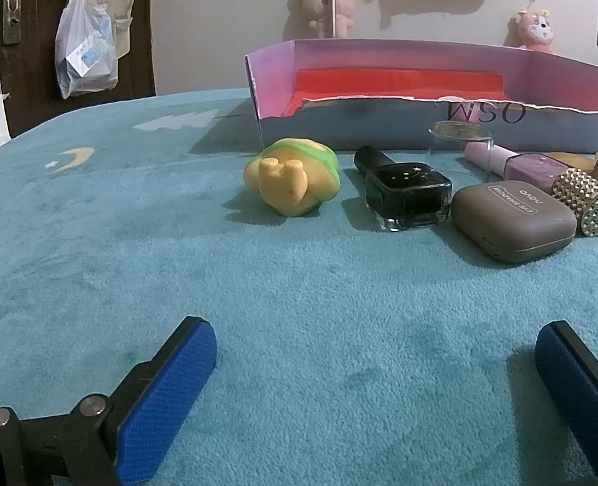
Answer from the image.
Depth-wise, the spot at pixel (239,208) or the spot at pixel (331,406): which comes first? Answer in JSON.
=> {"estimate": "spot at pixel (331,406)"}
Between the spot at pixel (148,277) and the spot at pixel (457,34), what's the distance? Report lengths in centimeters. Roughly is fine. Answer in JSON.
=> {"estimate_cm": 139}
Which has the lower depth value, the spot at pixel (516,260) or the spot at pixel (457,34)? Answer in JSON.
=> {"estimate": "spot at pixel (516,260)"}
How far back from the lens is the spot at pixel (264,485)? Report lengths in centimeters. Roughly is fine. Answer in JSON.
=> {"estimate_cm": 8}
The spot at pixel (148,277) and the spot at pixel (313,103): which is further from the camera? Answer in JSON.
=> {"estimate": "spot at pixel (313,103)"}
